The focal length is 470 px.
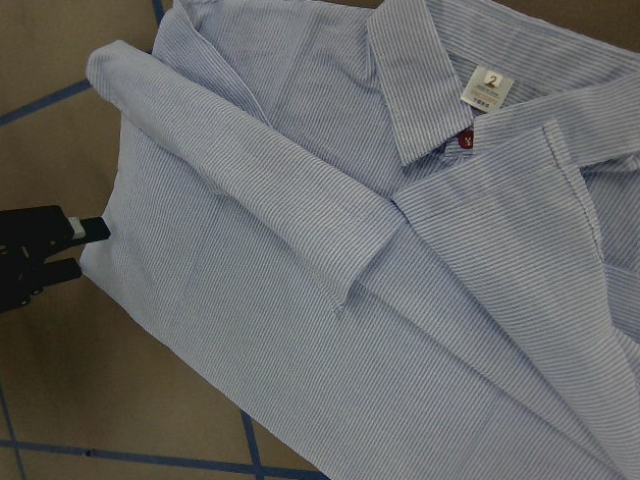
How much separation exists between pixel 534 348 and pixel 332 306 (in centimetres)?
13.8

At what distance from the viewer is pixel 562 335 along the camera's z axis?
26.3 centimetres

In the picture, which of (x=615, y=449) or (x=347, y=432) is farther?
(x=347, y=432)

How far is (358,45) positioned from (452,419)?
0.268 meters

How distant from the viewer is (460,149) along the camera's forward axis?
12.28 inches

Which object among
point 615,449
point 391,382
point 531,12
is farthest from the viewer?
point 391,382

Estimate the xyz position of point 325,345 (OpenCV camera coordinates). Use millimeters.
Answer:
(4, 80, 357)

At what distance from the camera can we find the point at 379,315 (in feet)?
1.101

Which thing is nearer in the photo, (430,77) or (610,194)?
(610,194)

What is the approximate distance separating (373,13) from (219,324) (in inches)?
10.61

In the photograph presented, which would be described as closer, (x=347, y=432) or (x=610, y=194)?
(x=610, y=194)

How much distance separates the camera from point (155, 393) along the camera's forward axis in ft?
1.554

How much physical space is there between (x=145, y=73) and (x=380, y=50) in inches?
7.28

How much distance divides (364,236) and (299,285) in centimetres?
7.8

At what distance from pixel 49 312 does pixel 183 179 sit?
10.27 inches

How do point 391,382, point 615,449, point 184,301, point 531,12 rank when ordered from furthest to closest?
point 184,301, point 391,382, point 531,12, point 615,449

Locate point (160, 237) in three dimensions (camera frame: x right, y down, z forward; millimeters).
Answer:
(-143, -2, 424)

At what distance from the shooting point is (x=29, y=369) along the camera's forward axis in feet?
1.848

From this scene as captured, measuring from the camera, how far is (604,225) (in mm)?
277

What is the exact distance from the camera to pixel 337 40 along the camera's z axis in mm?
338

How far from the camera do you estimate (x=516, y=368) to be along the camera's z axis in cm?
29.3

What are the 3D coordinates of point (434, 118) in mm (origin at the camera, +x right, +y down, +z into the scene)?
(77, -82, 317)

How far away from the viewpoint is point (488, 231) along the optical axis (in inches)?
11.04
